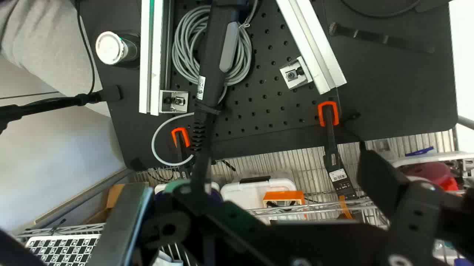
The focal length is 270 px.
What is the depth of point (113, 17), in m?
0.518
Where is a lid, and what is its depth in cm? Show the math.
Location: (109, 43)
Endpoints: (109, 31), (109, 64)
Apparent span = 64 - 31 = 33 px
Real span ≈ 5.4 cm
Distance = focal length × real span / apparent span = 270 × 5.4 / 33 = 44.2 cm
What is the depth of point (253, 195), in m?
1.035
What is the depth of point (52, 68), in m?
0.774
